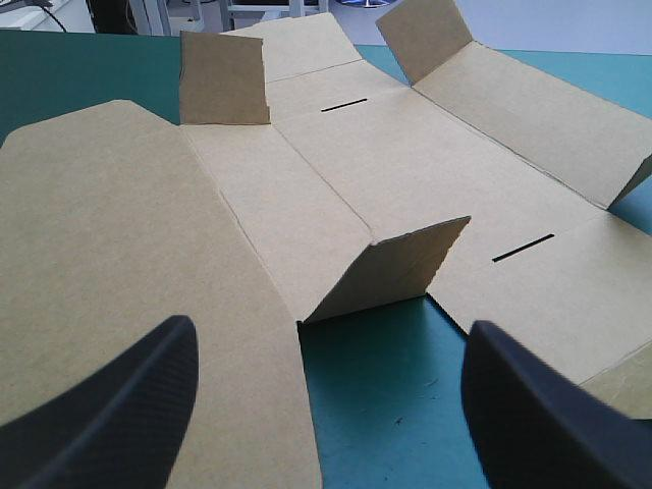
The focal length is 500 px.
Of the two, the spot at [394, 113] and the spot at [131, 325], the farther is the spot at [394, 113].
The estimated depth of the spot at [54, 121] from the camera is 22 inches.
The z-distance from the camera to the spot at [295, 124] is 22 inches.
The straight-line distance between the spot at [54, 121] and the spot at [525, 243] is 20 inches.
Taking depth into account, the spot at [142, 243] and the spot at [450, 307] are 10 inches apart.
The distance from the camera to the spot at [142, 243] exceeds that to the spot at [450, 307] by 2 inches.
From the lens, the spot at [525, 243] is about 15 inches away.
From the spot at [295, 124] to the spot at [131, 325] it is 11 inches.
